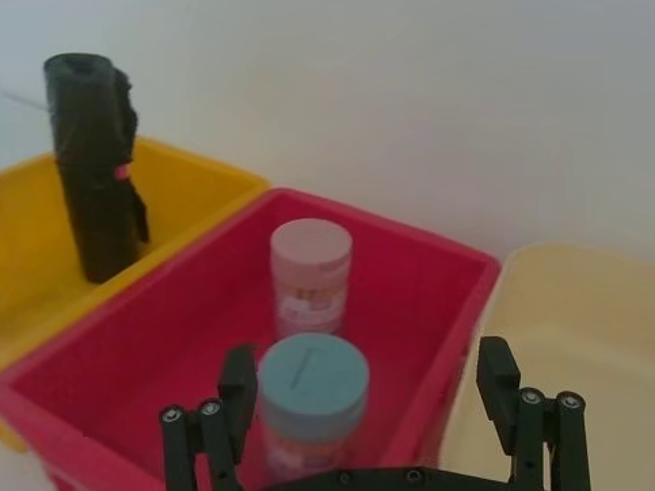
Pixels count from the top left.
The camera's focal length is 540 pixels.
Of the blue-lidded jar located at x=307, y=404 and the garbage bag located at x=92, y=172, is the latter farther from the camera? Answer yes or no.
yes

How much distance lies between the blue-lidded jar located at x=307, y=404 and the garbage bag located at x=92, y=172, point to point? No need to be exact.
23 centimetres

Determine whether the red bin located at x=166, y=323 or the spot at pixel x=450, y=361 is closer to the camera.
the spot at pixel x=450, y=361

